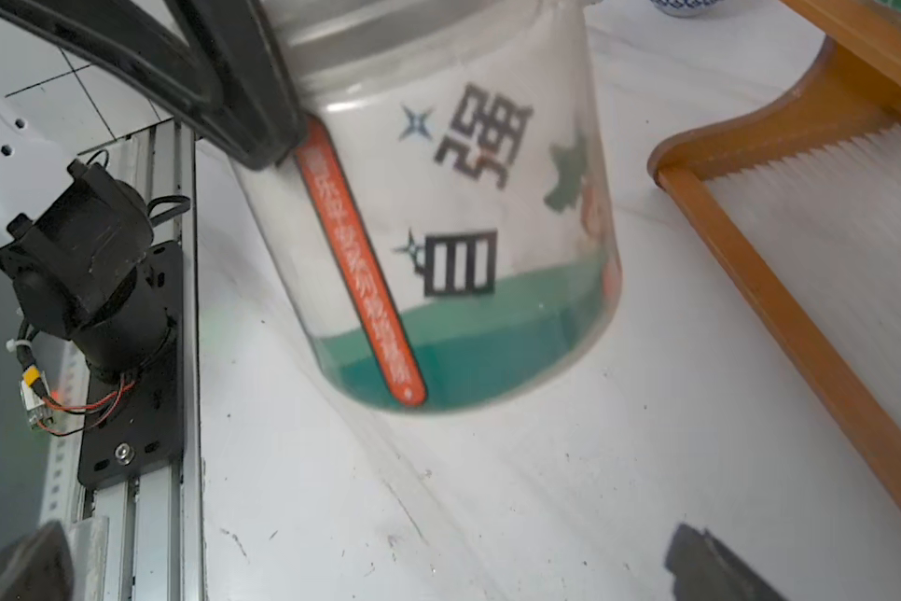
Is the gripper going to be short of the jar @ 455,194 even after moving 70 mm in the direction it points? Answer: No
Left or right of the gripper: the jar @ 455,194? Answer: right
